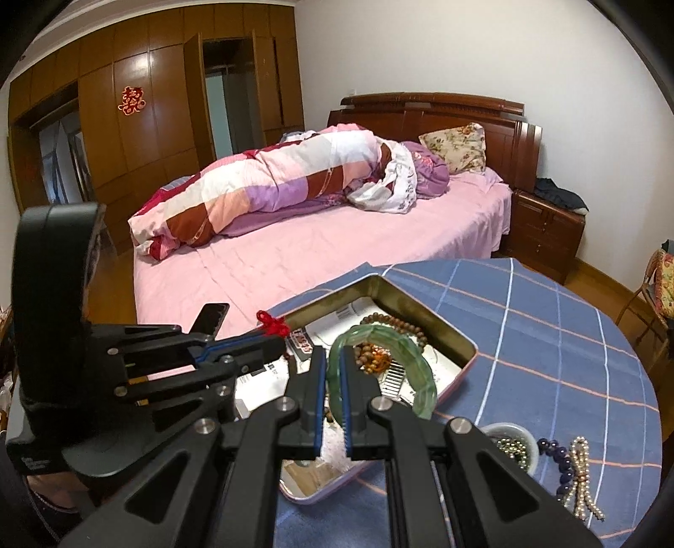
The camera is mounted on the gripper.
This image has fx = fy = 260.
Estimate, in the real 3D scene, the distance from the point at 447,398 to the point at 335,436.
11.2 cm.
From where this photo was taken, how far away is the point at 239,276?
66.1 cm.
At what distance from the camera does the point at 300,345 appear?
26.1 cm.
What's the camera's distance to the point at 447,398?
21.2 cm.
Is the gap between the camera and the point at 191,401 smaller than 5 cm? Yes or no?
No.
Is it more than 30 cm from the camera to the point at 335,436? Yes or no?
No.
